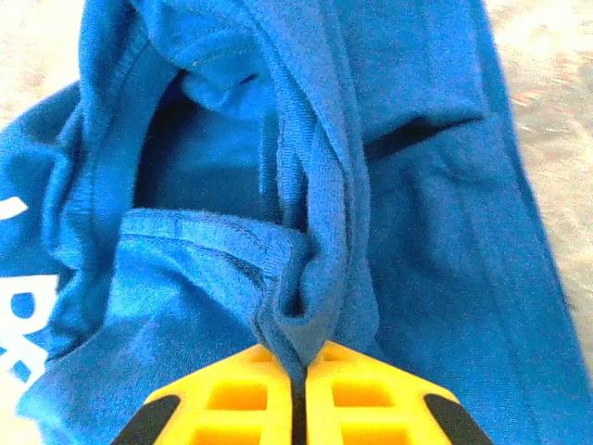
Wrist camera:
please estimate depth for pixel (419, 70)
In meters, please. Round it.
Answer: 0.14 meters, roughly.
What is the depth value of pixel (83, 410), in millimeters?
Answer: I'd say 116 millimeters.
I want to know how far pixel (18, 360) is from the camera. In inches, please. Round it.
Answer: It's 7 inches away.
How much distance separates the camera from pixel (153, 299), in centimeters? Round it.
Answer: It's about 13 centimeters away.
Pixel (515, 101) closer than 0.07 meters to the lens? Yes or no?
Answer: No
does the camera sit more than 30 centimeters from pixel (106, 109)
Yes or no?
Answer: No
